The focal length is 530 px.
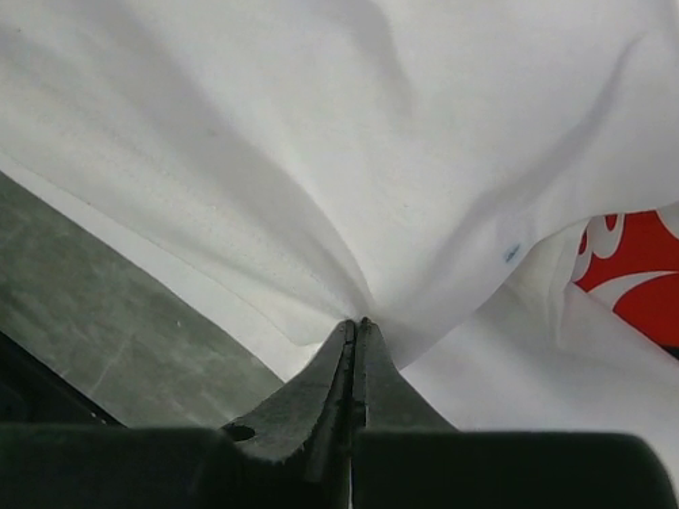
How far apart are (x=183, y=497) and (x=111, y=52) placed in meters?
0.159

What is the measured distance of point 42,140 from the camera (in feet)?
0.538

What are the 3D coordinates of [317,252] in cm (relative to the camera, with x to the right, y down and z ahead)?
(-0.6, -0.1, 15.0)

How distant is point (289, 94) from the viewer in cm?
15.2

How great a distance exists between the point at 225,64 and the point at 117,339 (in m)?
0.162

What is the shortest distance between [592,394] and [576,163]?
97mm

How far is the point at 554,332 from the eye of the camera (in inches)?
7.39

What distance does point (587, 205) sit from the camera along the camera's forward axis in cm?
15.1

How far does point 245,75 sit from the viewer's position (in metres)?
0.154

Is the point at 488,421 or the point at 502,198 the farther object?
the point at 488,421

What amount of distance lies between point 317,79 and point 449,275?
66mm

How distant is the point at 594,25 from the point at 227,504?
14.6 centimetres

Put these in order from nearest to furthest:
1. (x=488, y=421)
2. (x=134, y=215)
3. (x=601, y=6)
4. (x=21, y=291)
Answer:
(x=601, y=6) → (x=134, y=215) → (x=488, y=421) → (x=21, y=291)

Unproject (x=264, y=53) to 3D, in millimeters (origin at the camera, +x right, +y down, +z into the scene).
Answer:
(-21, -56, 153)

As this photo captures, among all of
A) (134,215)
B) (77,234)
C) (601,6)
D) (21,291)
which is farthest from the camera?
(21,291)

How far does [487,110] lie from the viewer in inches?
5.59

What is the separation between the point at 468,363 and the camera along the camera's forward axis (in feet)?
0.674

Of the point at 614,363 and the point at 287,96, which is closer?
the point at 287,96

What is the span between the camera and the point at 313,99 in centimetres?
15.0

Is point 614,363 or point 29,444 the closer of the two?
point 29,444

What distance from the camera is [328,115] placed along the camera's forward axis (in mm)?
150

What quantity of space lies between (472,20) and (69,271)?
0.210 m

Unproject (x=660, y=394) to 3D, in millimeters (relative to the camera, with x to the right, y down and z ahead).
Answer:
(117, 51, 184)
